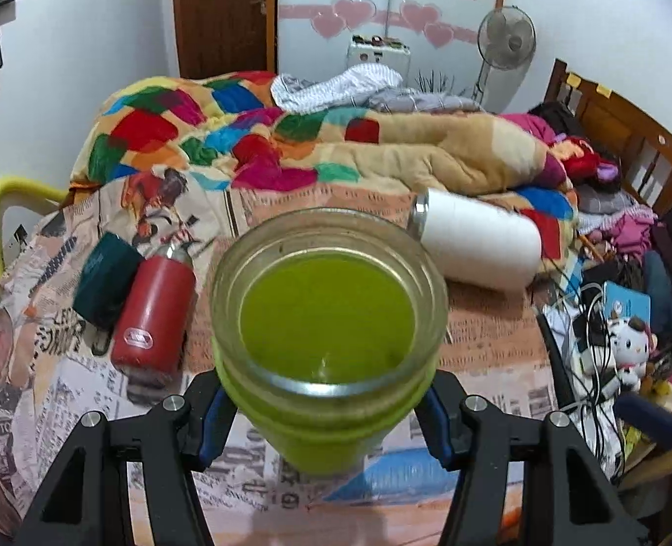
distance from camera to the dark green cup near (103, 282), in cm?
22.7

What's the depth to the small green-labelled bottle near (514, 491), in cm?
Not in frame

